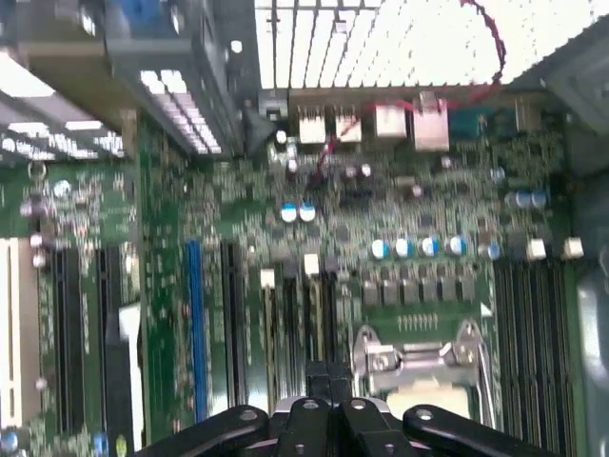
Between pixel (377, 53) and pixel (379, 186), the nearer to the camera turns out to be pixel (377, 53).
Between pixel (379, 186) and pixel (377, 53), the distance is 7.8 cm.
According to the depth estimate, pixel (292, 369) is 19.3 cm from the camera.
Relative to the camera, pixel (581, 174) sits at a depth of 19.4 cm.
